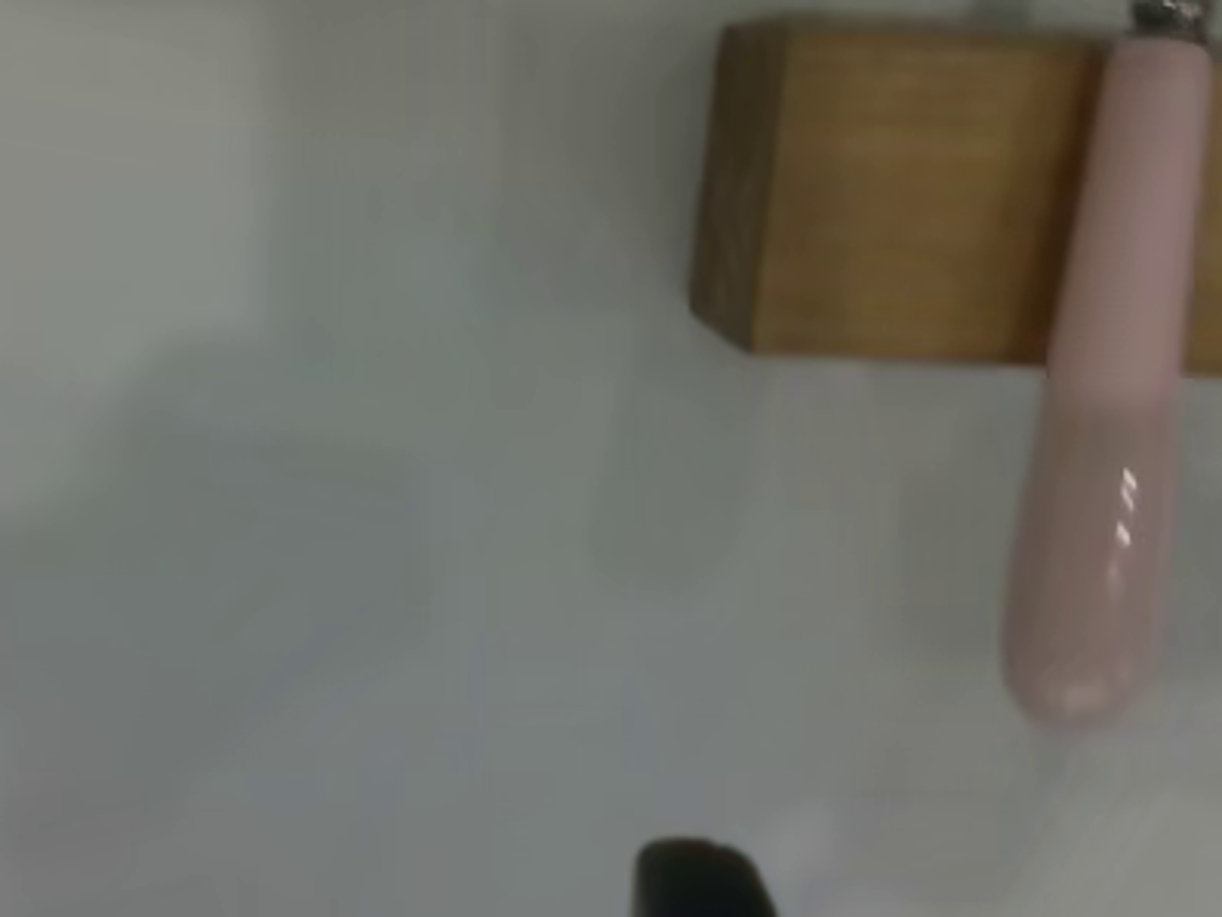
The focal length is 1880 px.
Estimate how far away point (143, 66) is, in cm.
20.0
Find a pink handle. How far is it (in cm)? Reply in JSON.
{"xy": [1088, 589], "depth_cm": 16.0}
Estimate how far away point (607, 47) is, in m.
0.201
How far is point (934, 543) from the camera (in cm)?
21.7
